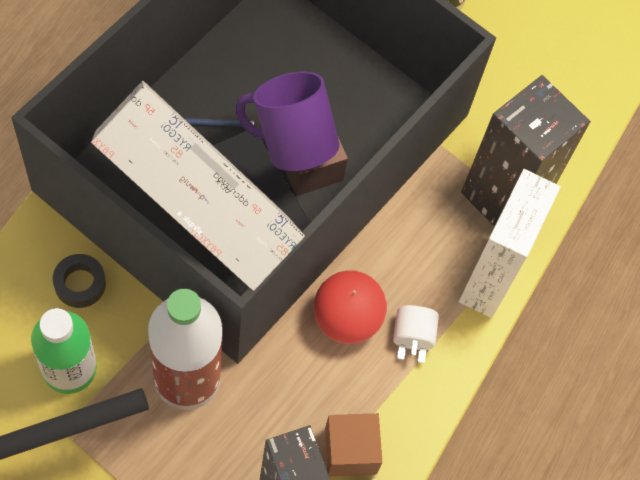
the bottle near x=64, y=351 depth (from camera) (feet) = 4.3
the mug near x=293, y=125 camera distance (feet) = 4.5
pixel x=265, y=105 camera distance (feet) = 4.5
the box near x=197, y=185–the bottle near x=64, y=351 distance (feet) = 0.7
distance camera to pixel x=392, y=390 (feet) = 4.7
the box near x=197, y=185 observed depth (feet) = 4.1
